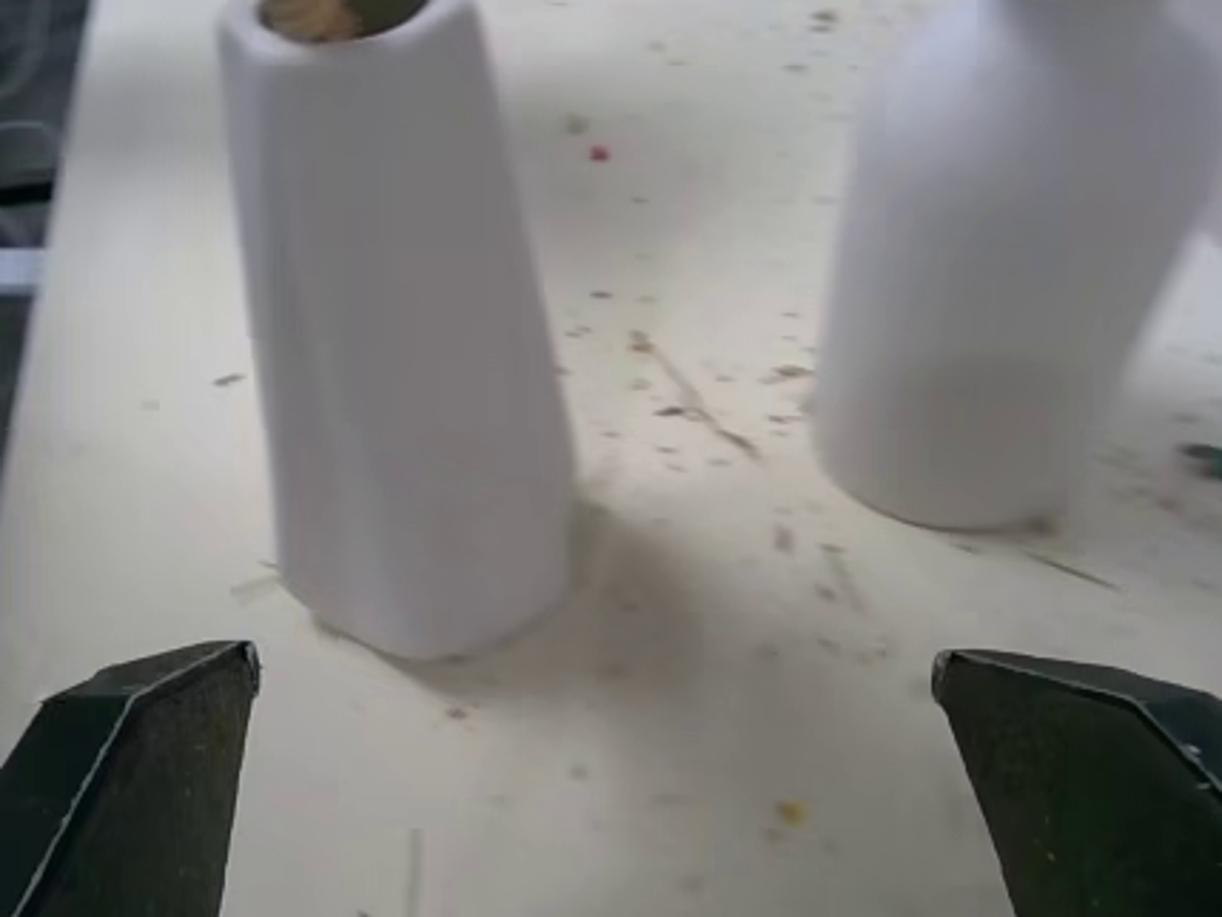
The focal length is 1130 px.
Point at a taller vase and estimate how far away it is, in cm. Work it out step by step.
Position in the image: (394, 311)
Edges: (250, 329), (539, 293)
Size in pixels = sqrt((539 - 250)^2 + (329 - 293)^2) = 291 px
True size: about 5.4 cm
Depth = focal length * true size / size in pixels = 1130 * 5.4 / 291 = 21.0 cm
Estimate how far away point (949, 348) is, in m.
0.24
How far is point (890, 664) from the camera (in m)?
0.26
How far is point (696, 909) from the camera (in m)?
0.22
